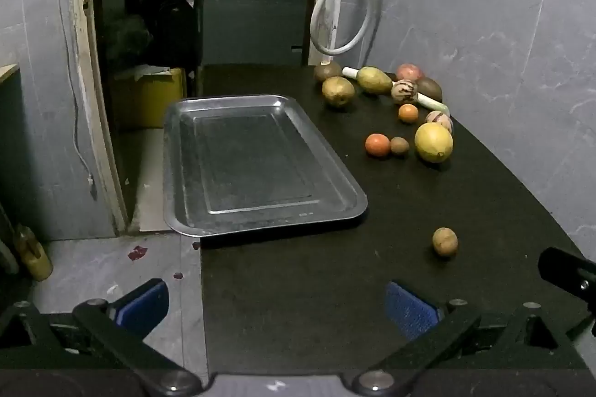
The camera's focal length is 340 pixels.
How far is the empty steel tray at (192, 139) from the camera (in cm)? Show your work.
Physical size ≈ 20.8 cm
Edges: (162, 172), (336, 153)
Apparent size = sqrt((336 - 162)^2 + (172 - 153)^2) = 175 px
Depth = focal length * physical size / apparent size = 340 * 20.8 / 175 = 40.4 cm
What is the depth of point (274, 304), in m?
0.260
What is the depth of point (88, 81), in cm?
87.7
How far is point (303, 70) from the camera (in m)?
0.700
